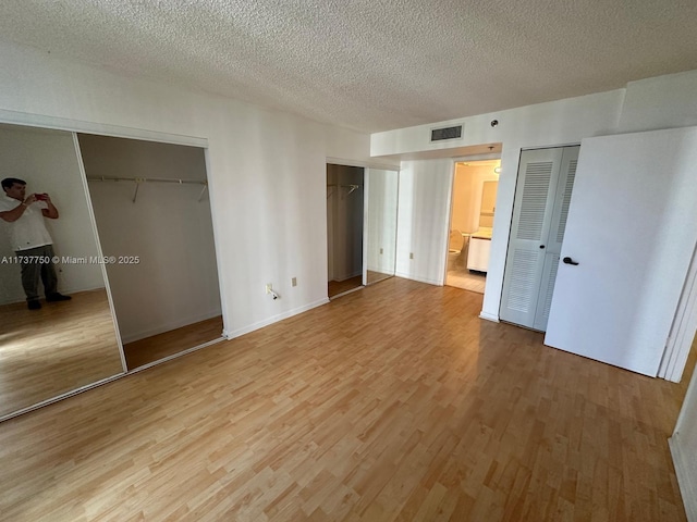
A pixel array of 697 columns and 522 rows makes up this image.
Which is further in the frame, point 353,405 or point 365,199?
point 365,199

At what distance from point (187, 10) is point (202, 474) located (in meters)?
2.44

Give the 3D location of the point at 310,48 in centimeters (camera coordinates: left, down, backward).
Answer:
(24, -134, -173)

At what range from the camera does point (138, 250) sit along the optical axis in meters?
2.88

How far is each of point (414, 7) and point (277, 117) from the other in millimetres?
1988

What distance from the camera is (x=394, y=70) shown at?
6.62 ft

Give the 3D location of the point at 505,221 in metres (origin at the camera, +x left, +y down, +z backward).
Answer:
(-1.81, -0.46, -3.16)

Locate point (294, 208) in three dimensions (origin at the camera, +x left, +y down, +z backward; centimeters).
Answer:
(66, -64, -334)

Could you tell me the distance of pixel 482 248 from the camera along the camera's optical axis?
5.11m

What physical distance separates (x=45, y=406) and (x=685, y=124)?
17.2ft

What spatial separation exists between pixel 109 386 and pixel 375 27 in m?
3.20

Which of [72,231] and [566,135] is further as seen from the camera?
[566,135]

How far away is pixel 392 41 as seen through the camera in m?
1.65

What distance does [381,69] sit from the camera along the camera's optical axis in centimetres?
200

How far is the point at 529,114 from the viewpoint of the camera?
283 cm

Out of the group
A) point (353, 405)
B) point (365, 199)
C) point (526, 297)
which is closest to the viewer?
point (353, 405)

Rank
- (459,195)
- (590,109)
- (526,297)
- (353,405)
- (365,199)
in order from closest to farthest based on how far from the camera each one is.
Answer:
1. (353,405)
2. (590,109)
3. (526,297)
4. (365,199)
5. (459,195)

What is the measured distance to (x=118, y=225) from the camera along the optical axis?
270cm

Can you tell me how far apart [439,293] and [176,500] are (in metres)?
3.83

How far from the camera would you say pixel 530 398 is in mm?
2088

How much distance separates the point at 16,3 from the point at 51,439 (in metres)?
2.43

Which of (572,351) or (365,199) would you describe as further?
(365,199)

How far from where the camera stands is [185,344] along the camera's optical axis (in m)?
2.87
